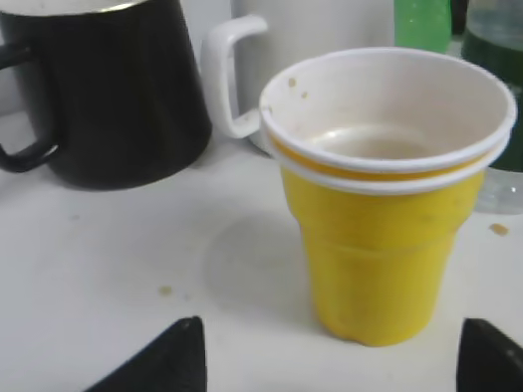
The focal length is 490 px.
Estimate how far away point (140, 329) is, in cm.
18.3
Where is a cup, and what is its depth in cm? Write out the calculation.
Pixel: (384, 136)
Endpoints: (311, 285), (414, 50)
Apparent size = √((414 - 311)² + (285 - 50)²) = 257 px
Real size ≈ 8.8 cm
Depth = focal length · real size / apparent size = 490 · 8.8 / 257 = 16.8 cm
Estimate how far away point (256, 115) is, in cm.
25.5
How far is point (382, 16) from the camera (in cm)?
24.0
